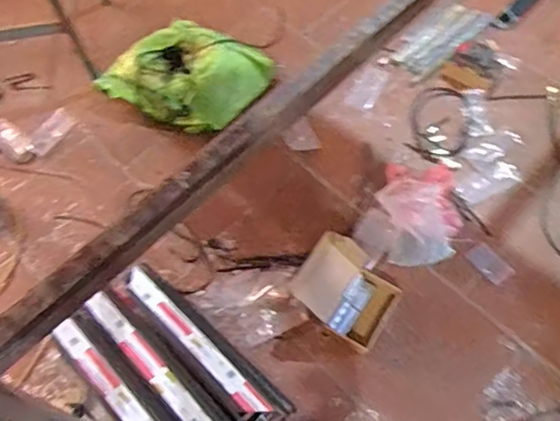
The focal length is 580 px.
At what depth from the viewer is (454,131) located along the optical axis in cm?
180.2

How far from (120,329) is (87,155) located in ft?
2.257

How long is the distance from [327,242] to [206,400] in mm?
485

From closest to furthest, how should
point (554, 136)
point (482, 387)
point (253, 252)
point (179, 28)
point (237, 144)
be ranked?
point (237, 144) < point (482, 387) < point (253, 252) < point (554, 136) < point (179, 28)

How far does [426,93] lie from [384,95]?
5.29 inches

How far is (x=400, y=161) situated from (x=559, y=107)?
51.7 centimetres

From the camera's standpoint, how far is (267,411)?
1305mm

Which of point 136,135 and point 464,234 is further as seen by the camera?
point 136,135

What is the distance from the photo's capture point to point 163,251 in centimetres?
166.2

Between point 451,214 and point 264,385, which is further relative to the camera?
point 451,214

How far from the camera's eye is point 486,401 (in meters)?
1.410

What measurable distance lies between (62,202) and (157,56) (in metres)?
0.552

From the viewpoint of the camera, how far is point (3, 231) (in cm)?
165.3

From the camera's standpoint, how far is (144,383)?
4.307 ft

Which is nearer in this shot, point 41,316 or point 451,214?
point 41,316

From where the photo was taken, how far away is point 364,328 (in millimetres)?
1500

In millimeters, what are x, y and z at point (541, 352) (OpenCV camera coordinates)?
(649, 353, 1457)

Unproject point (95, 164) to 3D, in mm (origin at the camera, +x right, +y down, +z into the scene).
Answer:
(-585, -145, 1833)

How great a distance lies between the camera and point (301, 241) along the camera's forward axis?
1672 millimetres

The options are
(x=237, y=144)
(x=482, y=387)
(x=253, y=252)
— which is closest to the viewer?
(x=237, y=144)

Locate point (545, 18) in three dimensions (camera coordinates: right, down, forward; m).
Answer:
(0.899, -0.649, 1.985)

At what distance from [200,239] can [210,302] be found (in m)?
0.196

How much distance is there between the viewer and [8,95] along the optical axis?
6.034ft
